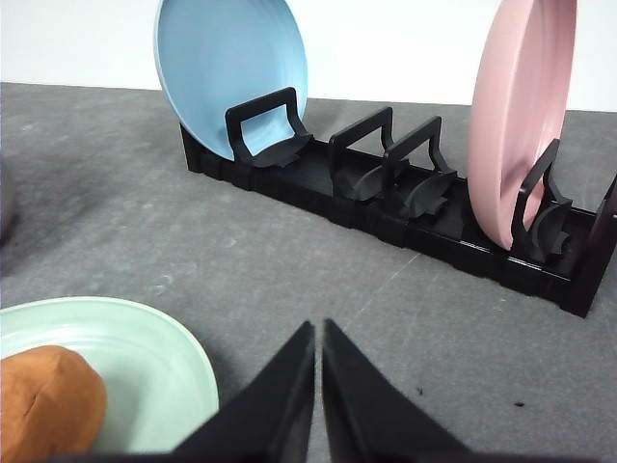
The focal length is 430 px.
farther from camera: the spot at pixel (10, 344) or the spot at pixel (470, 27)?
the spot at pixel (470, 27)
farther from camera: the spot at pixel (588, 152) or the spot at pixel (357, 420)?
the spot at pixel (588, 152)
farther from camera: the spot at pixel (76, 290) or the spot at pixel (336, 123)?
the spot at pixel (336, 123)
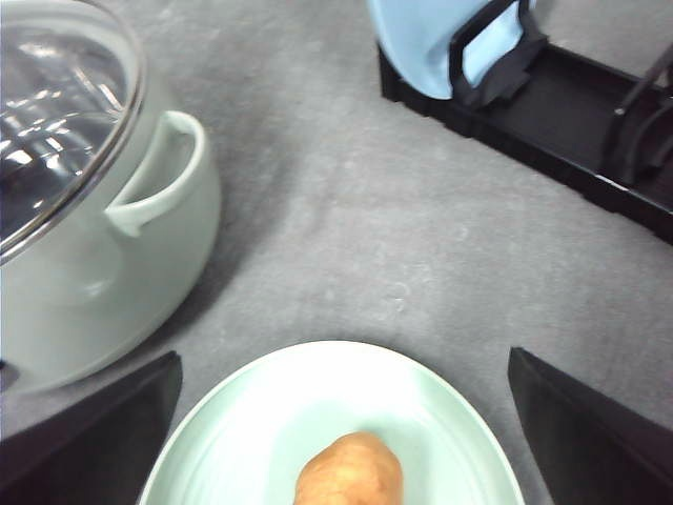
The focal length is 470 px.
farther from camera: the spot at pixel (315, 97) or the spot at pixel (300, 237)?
the spot at pixel (315, 97)
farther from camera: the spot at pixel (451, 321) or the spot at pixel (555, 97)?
the spot at pixel (555, 97)
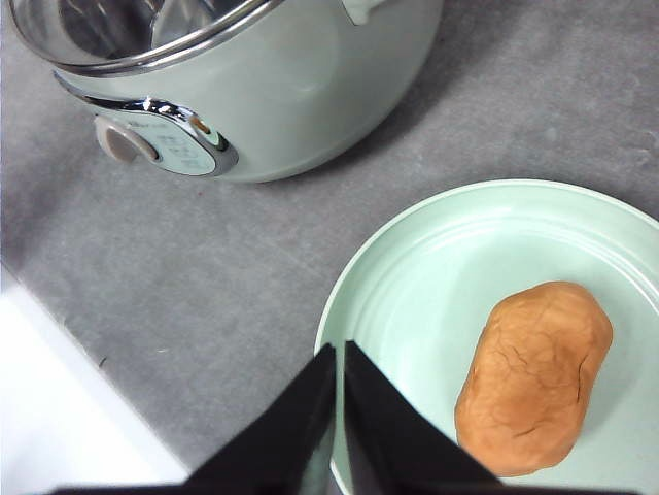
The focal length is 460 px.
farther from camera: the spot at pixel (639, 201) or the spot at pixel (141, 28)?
the spot at pixel (141, 28)
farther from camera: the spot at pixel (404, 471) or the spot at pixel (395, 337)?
the spot at pixel (395, 337)
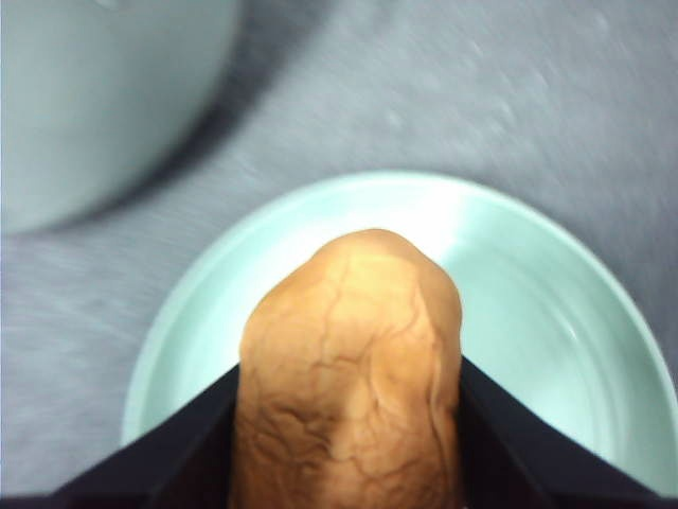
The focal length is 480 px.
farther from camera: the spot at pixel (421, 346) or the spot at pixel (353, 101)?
the spot at pixel (353, 101)
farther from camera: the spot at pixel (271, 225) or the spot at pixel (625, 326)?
the spot at pixel (271, 225)
